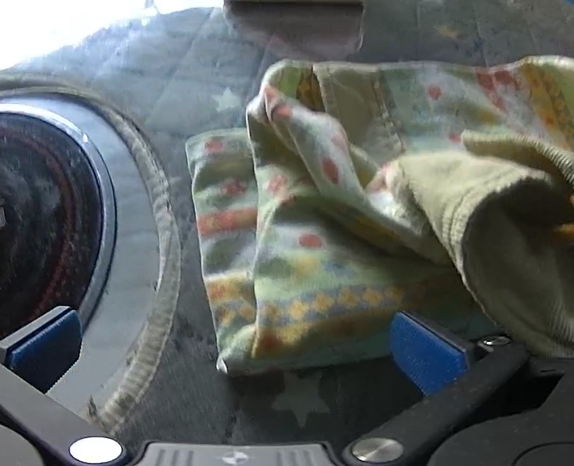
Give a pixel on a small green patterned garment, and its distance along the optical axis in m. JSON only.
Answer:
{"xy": [365, 194], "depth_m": 0.200}

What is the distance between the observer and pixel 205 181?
0.243 metres

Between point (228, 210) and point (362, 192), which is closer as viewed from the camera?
point (362, 192)

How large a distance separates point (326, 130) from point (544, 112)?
0.167 meters

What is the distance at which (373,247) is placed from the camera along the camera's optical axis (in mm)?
206

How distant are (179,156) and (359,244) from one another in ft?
0.398

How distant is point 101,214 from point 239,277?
89mm

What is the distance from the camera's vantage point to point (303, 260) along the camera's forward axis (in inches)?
7.84

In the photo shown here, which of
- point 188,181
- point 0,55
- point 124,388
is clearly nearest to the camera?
point 124,388

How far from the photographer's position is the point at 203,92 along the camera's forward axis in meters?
0.302

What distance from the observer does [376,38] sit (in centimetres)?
34.7

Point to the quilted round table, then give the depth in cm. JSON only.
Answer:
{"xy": [105, 64], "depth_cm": 31.9}

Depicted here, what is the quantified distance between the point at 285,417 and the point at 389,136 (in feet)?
0.520

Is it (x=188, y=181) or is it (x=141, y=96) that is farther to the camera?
(x=141, y=96)

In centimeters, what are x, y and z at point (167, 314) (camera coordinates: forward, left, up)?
(21.3, 5.4, -3.7)

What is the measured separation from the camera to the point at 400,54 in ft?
1.102

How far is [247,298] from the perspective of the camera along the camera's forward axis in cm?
21.0

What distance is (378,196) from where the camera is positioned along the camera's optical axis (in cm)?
20.1

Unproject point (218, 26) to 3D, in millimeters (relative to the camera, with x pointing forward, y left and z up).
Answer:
(349, 51, 160)
